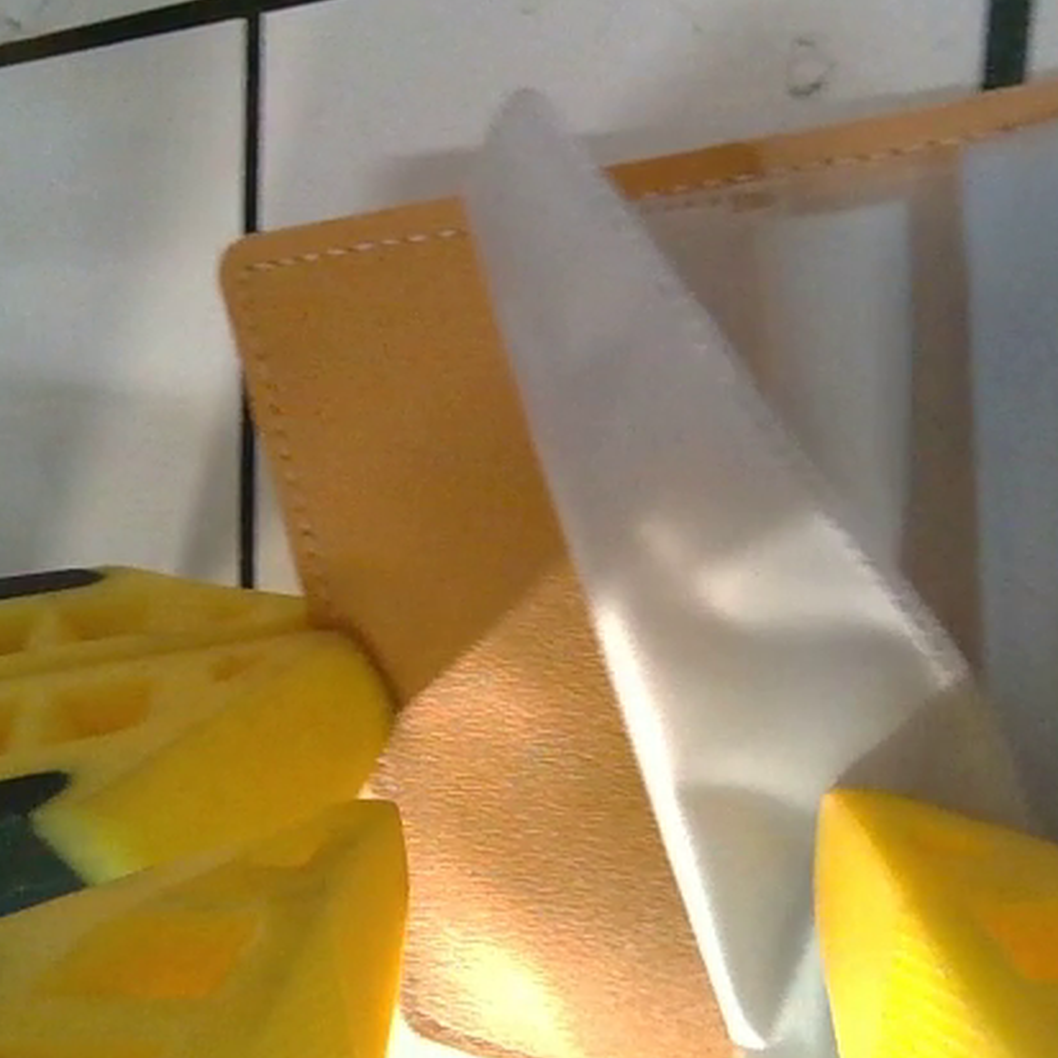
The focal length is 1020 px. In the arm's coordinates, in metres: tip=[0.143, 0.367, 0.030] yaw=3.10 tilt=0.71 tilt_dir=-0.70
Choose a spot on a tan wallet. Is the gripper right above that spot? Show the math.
Tan wallet: at (552, 954)
Going straight down, the gripper lands at: (646, 824)
Offset right in the image ≈ -0.018 m
Offset up in the image ≈ -0.023 m
Image right, in the arm's axes = (cos(yaw), sin(yaw)) = (cos(3.10), sin(3.10)) = (-0.999, 0.042)
Image up, in the arm's axes = (-sin(yaw), cos(yaw)) = (-0.042, -0.999)
Move = offset right × image right + offset up × image up = -0.018 × (-0.999, 0.042) + (-0.023) × (-0.042, -0.999) = (0.019, 0.022) m
New position = tip + move = (0.143, 0.367) + (0.019, 0.022) = (0.162, 0.389) m
Distance to move = √(0.019² + 0.022²) = 0.029 m
Lined up (within 0.02 m)? 0.029 ≥ 0.02, so no
